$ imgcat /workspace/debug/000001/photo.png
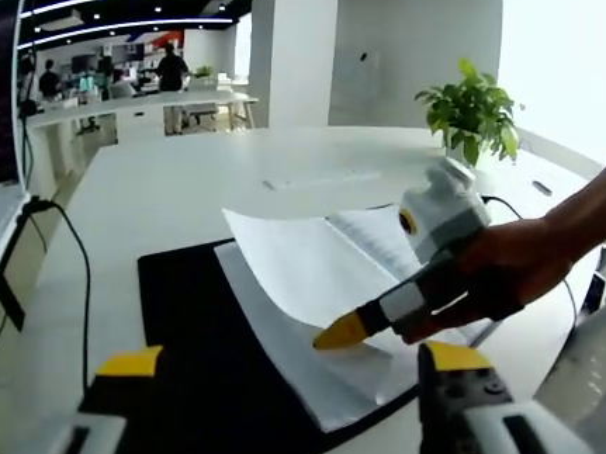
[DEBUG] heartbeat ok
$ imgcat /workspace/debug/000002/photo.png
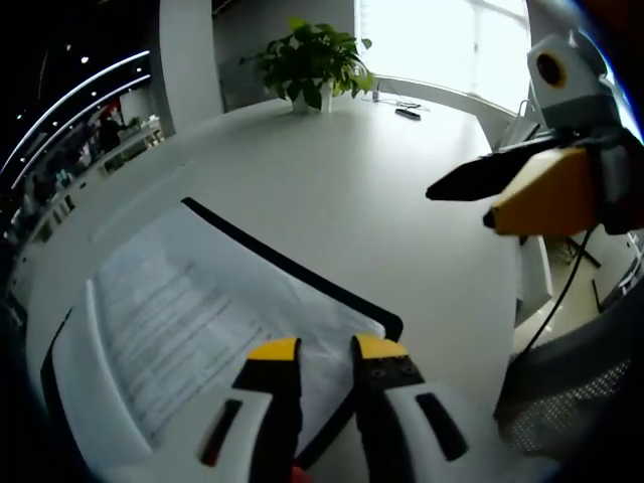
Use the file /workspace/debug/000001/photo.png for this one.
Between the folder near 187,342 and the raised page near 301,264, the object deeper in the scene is the raised page.
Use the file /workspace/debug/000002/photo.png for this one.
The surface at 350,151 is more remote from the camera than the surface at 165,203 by 8 centimeters.
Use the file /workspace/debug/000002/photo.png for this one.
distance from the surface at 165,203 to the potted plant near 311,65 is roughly 49 centimeters
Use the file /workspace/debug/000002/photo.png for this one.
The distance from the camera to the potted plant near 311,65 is 42 centimeters.
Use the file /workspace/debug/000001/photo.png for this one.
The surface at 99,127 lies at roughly 436 centimeters from the camera.
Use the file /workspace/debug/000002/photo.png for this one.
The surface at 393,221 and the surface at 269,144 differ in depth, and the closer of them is the surface at 393,221.
